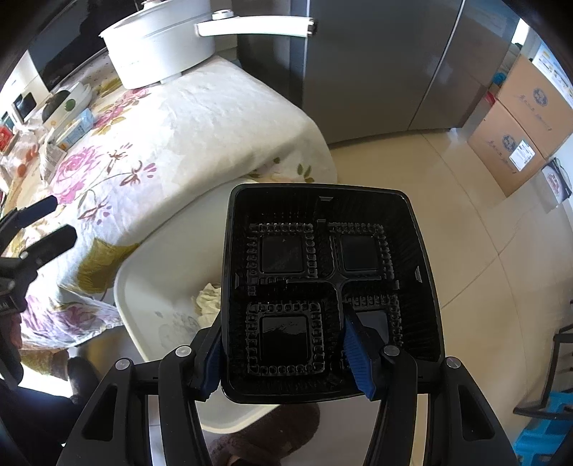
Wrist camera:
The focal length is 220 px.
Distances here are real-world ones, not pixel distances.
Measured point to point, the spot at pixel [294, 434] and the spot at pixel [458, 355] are 45.5cm apart.
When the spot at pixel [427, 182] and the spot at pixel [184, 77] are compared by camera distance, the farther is the spot at pixel [427, 182].
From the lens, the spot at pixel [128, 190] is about 18.3cm away.
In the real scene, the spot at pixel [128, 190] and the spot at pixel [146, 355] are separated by 17.4cm, point to point.
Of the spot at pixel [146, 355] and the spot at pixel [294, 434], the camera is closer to the spot at pixel [146, 355].
